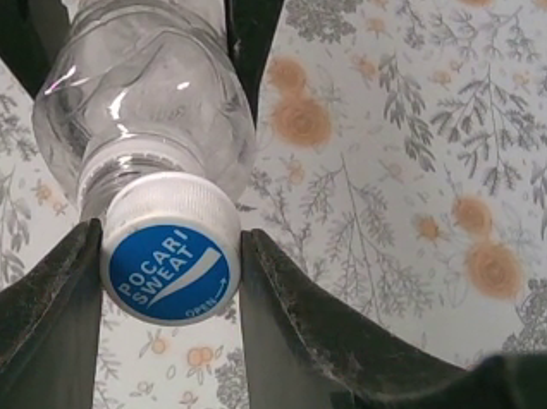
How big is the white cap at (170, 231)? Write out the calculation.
Real span ≈ 3.2 cm
Opposite edges: (170, 172), (170, 323)
Apparent span = 323 − 172 = 151 px
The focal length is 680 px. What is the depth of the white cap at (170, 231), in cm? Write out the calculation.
Depth = focal length × real span ÷ apparent span = 680 × 3.2 ÷ 151 = 14.4 cm
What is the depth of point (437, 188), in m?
0.503
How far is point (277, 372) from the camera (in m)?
0.093
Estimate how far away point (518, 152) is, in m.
0.525
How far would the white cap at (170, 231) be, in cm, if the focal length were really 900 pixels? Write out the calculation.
Depth = focal length × real span ÷ apparent span = 900 × 3.2 ÷ 151 = 19.1 cm
